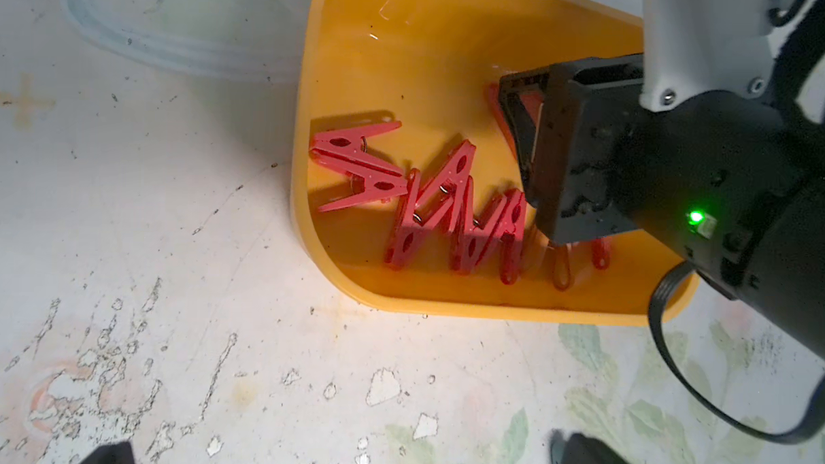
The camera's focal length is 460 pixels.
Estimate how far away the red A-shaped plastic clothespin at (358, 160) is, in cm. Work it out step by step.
Real size: about 4.0 cm
Opposite edges: (354, 127), (365, 202)
Apparent size = sqrt((365 - 354)^2 + (202 - 127)^2) = 76 px
Depth = focal length * real size / apparent size = 460 * 4.0 / 76 = 24.2 cm
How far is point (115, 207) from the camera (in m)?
0.227
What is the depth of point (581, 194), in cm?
17.8
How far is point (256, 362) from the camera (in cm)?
24.0
